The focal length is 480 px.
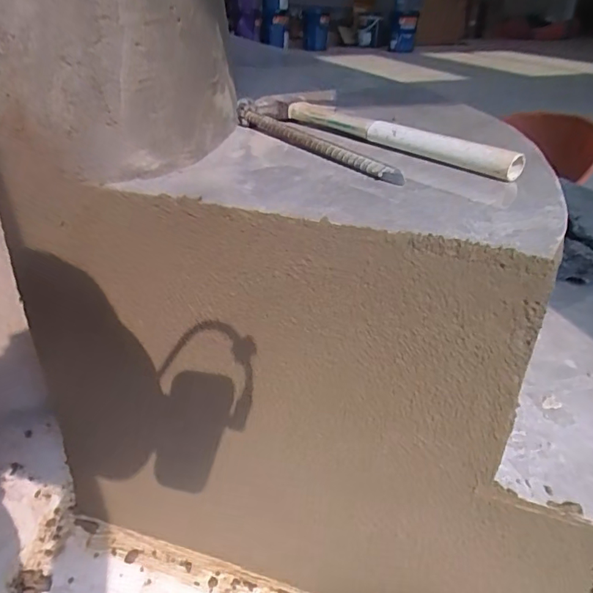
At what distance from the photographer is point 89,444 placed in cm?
46.7

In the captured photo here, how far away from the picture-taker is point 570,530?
1.022ft

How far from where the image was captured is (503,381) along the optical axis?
0.904ft

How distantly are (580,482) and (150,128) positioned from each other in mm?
383

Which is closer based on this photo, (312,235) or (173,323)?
(312,235)

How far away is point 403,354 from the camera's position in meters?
0.29

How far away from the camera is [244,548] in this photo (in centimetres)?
46.9

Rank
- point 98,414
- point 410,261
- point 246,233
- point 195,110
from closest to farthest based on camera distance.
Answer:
point 410,261 → point 246,233 → point 195,110 → point 98,414

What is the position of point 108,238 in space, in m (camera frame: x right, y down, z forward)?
(-0.130, -0.040, 0.330)

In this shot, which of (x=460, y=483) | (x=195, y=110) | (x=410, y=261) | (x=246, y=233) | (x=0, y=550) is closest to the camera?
(x=410, y=261)

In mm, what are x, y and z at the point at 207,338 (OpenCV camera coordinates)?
(-64, 30, 344)

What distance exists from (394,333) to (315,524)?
0.724 feet

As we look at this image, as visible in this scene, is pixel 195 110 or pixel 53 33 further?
pixel 195 110

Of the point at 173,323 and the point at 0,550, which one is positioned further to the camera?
the point at 0,550

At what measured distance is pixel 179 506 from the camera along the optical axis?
1.532ft

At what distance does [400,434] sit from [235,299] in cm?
14.4

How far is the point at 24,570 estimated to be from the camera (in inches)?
18.69

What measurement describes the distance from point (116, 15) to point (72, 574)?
498 millimetres

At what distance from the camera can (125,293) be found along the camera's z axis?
0.35 meters

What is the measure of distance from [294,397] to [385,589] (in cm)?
21.9

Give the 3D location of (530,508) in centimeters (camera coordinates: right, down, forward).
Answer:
(15.5, 14.0, 31.5)

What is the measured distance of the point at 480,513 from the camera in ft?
1.09

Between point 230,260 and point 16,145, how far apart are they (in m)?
0.17
